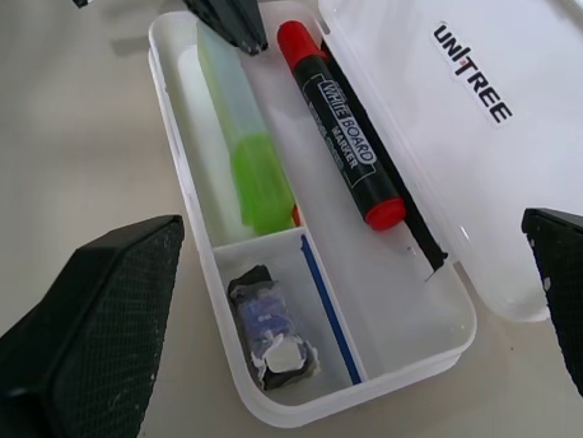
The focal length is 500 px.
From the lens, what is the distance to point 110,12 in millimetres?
277

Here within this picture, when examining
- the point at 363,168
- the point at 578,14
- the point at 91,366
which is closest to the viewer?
the point at 91,366

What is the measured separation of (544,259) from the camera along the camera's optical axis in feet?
0.310

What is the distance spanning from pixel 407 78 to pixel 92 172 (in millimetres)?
144

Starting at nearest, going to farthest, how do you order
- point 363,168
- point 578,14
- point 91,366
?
point 91,366
point 578,14
point 363,168

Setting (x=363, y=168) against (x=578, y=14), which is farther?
(x=363, y=168)

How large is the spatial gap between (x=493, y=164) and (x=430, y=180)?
29mm

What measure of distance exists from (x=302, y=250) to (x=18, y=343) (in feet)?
0.476

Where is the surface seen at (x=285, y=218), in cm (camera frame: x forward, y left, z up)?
(19.9, 0.2, 0.1)

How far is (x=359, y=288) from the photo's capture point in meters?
0.197

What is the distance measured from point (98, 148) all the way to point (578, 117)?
195 millimetres

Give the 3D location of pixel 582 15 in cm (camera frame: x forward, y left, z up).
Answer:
(15.9, -9.8, 6.8)

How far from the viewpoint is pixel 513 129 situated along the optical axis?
0.586ft

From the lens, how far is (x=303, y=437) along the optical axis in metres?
0.171

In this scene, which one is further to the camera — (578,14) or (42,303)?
(578,14)

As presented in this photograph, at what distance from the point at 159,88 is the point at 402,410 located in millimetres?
171

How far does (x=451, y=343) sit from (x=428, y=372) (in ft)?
0.051

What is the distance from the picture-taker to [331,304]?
186 millimetres

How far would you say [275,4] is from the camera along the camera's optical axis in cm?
26.5

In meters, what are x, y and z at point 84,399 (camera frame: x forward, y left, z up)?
(0.064, 0.025, -0.022)

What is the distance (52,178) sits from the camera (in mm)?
218

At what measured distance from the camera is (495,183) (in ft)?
0.608

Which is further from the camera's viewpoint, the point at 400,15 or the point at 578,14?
the point at 400,15
